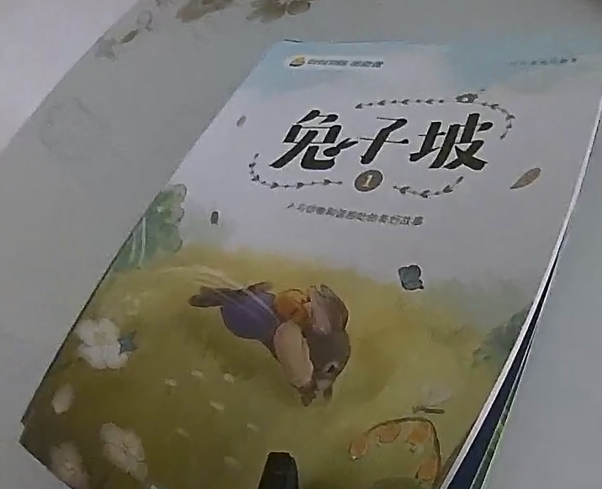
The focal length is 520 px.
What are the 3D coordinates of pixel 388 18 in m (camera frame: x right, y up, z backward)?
(0.060, 0.171, -0.357)

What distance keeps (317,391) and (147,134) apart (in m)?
0.30

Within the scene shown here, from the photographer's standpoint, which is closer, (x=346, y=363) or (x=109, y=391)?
(x=346, y=363)

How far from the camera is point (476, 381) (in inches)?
4.82

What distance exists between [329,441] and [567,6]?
332 millimetres

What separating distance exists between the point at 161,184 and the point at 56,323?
0.11m

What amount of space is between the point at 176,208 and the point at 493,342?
0.14 meters

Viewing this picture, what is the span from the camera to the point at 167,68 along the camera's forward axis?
44.0 centimetres

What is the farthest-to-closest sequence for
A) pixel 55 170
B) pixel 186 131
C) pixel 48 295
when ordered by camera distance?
pixel 55 170, pixel 186 131, pixel 48 295

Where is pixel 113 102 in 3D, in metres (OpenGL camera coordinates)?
(-0.172, 0.135, -0.446)

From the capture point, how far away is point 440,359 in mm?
131

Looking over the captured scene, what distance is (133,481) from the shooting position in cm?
14.7

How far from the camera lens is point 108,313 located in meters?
0.19

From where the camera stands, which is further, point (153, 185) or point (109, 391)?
point (153, 185)

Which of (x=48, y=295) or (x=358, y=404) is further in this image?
(x=48, y=295)

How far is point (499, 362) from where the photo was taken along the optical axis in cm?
12.2

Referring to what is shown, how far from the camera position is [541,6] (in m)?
0.31

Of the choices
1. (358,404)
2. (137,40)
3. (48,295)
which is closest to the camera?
(358,404)

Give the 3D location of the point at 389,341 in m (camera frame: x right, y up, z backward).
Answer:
(0.025, -0.027, -0.142)

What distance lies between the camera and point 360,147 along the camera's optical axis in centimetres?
18.9

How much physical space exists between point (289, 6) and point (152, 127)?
16.2cm

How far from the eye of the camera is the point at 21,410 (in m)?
0.27

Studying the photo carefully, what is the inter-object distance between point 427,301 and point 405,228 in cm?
2.7
